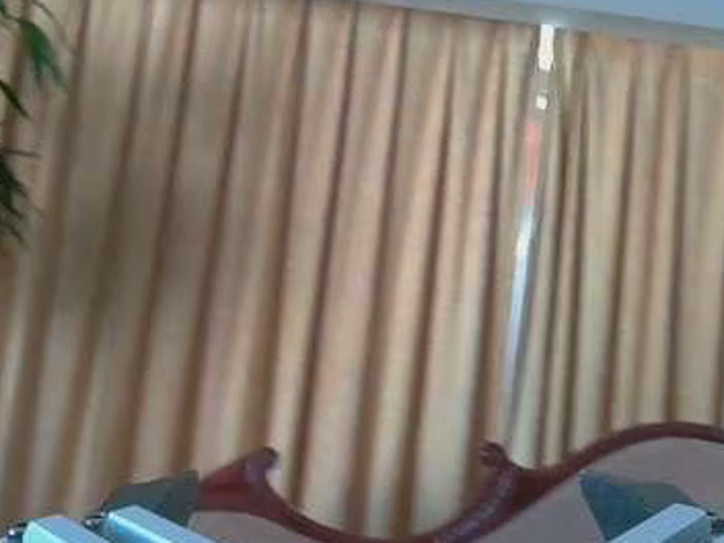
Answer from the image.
Input: Which is nearest the camera out of the spot at (548, 476) and the spot at (295, 328)?
(a) the spot at (295, 328)
(b) the spot at (548, 476)
Output: b
Input: Camera-wise, the spot at (632, 459) or the spot at (523, 214), which is closer?
(a) the spot at (632, 459)
(b) the spot at (523, 214)
Output: a
Input: Please determine how far apart the spot at (632, 459) and the spot at (548, 476) are.
(a) 0.2m
(b) 0.4m
Output: a
